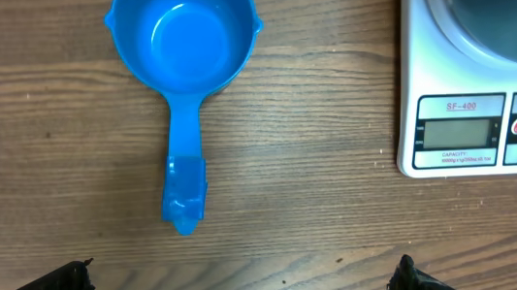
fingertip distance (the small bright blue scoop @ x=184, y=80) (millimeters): 177
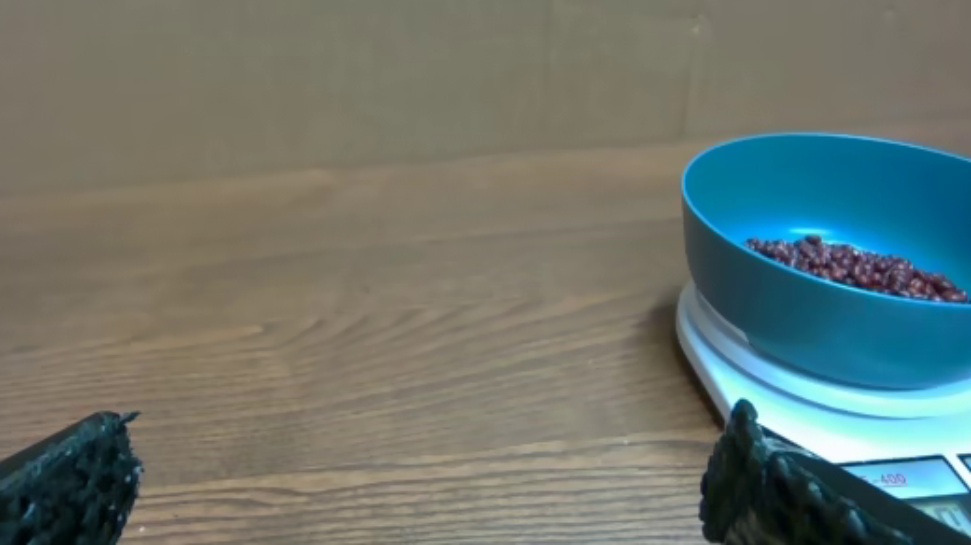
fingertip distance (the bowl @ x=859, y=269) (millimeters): 321
